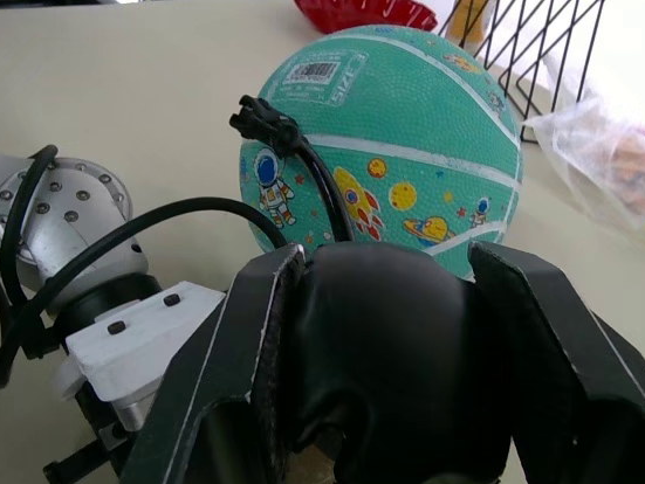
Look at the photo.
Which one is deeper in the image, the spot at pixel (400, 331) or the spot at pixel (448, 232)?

spot at pixel (448, 232)

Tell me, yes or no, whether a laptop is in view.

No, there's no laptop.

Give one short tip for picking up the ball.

Grip it evenly on opposite sides so it doesn't roll away.

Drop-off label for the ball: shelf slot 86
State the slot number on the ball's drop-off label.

Slot 86

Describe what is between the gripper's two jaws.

A smooth, rounded black shape

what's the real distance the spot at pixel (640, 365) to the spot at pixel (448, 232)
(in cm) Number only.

16.9

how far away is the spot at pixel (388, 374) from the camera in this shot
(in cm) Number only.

6.7

